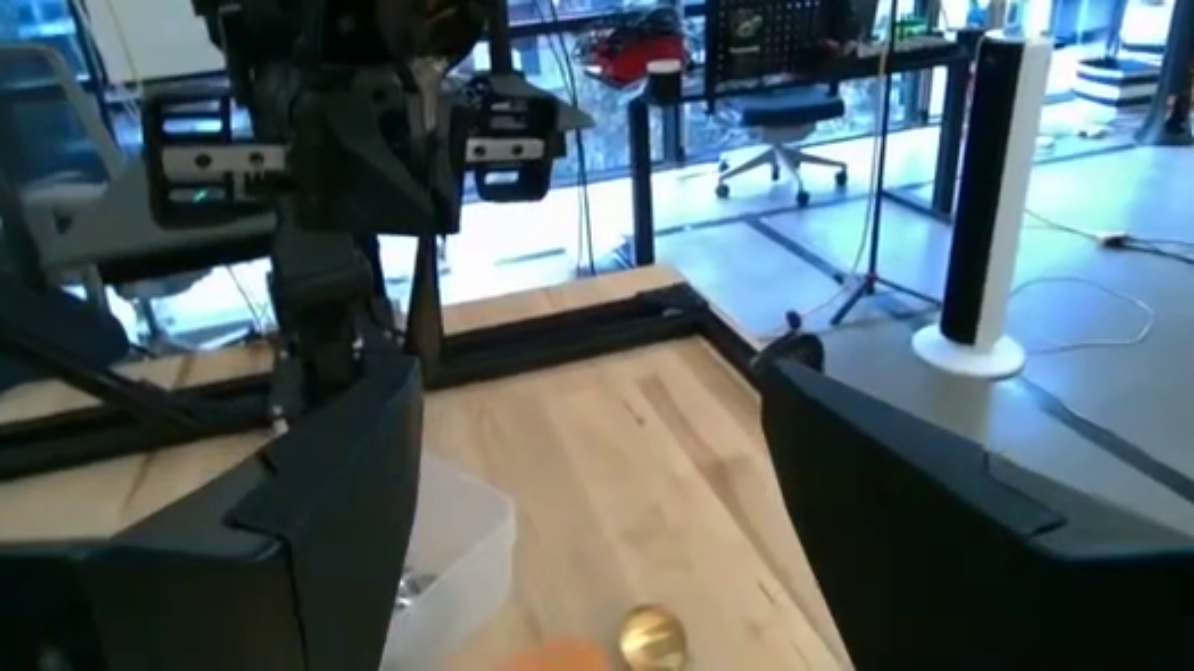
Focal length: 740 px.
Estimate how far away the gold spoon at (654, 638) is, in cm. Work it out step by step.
Real size: about 3.8 cm
Opposite edges: (619, 638), (685, 638)
Apparent size = 685 - 619 = 66 px
Depth = focal length * real size / apparent size = 740 * 3.8 / 66 = 42.6 cm
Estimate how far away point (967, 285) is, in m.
2.121
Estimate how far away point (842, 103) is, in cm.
340.7
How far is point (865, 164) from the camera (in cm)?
371.6
